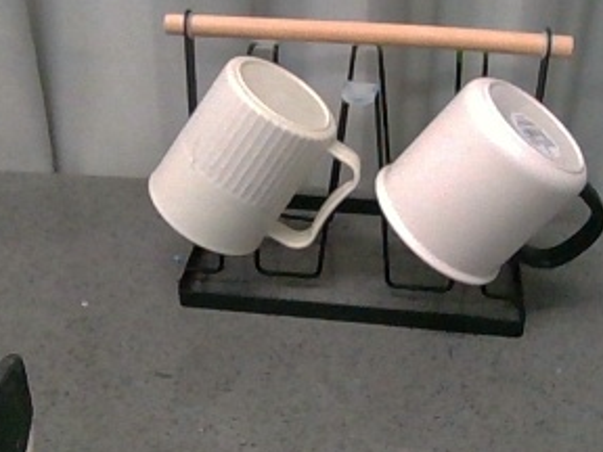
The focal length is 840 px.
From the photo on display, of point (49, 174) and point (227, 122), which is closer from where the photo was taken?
point (227, 122)

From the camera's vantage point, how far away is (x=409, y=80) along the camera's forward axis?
0.57 metres

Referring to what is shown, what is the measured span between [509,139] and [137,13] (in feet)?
1.04

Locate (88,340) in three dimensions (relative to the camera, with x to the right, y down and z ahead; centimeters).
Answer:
(-13.5, 7.2, 53.0)

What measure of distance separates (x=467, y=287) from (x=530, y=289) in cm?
4.7

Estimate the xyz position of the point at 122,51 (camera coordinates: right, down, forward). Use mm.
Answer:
(-139, -136, 642)

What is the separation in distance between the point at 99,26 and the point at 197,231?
0.23 metres

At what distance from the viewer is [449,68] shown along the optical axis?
561 millimetres

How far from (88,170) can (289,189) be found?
28.2cm

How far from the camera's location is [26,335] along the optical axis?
534mm

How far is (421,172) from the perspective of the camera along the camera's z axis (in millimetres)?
473

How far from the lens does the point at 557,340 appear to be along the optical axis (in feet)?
1.75

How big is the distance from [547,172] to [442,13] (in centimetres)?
24.5

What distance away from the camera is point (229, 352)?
1.712ft

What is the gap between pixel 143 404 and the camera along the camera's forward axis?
1.587ft

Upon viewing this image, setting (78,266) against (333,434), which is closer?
(333,434)

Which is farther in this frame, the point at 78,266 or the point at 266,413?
the point at 78,266

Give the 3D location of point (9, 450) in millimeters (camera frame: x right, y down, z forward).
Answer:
(-32, 25, 92)

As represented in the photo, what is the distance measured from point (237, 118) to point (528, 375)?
232 mm

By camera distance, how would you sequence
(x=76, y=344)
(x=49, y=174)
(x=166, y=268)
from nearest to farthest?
1. (x=76, y=344)
2. (x=166, y=268)
3. (x=49, y=174)

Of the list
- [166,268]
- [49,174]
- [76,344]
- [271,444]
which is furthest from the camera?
[49,174]

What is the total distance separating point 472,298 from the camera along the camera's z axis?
0.56 m

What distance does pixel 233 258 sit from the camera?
59.3 centimetres
